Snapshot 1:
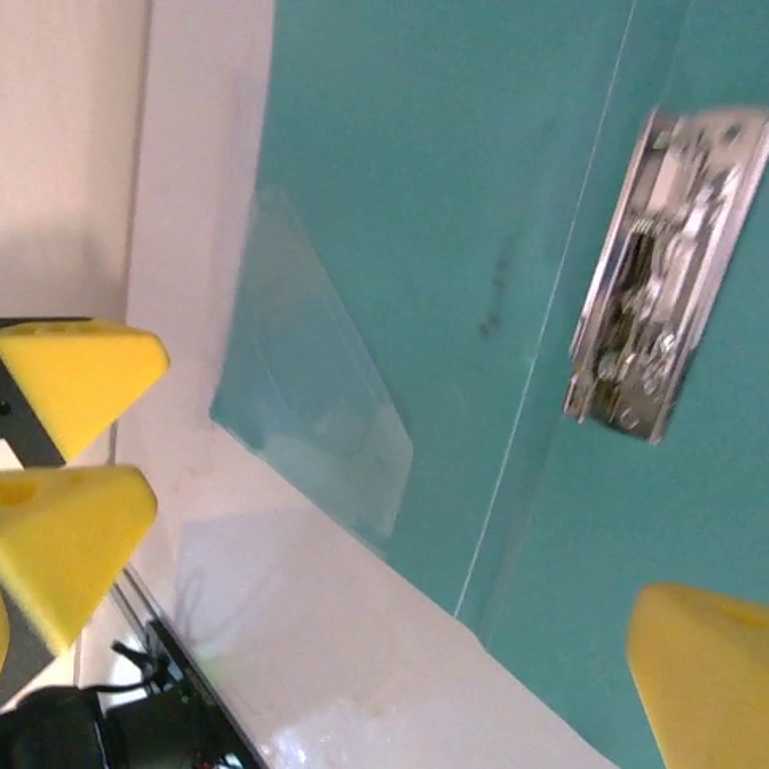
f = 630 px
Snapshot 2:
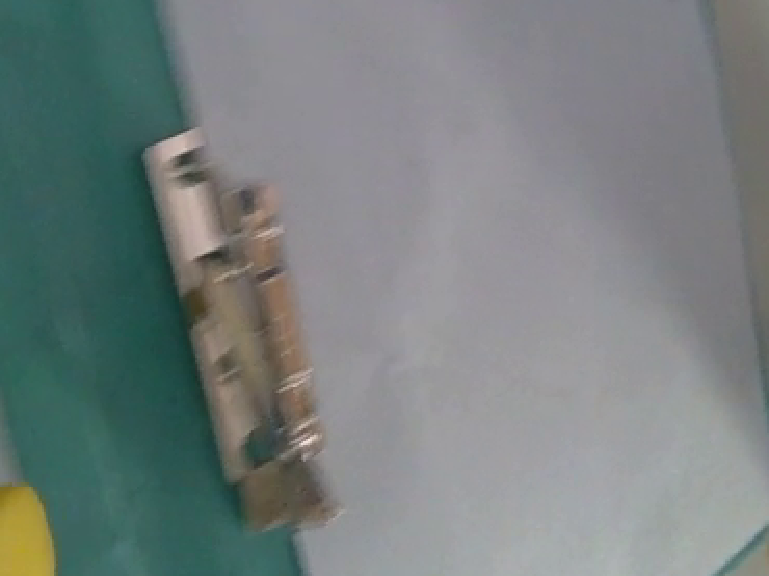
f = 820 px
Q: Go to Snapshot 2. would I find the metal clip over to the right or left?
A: left
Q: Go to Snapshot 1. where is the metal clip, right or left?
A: right
